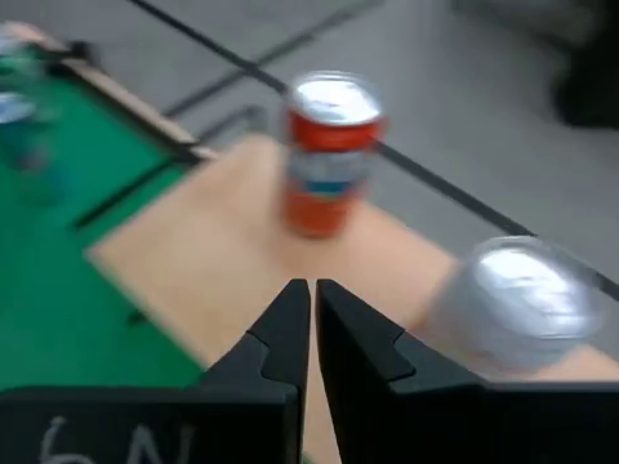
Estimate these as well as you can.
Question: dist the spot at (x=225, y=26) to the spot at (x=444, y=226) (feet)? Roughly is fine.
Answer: 5 feet

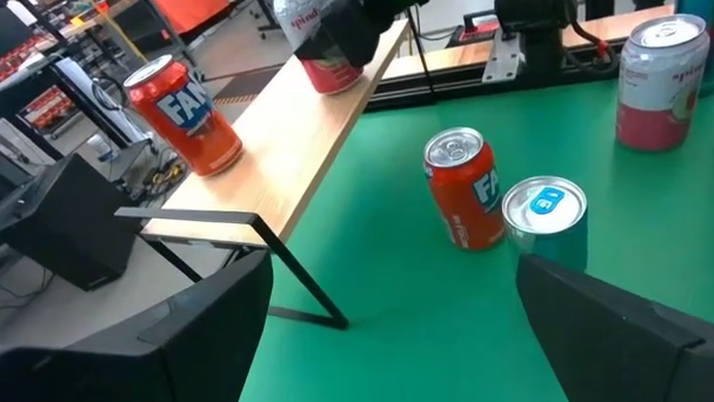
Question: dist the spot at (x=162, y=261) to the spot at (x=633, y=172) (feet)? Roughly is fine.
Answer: 7 feet

